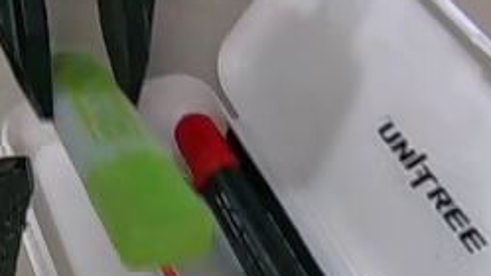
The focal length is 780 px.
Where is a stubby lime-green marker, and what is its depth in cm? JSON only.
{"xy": [156, 221], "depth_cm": 21.7}
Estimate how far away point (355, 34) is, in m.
0.273
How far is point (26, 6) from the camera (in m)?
0.257
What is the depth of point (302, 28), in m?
0.288
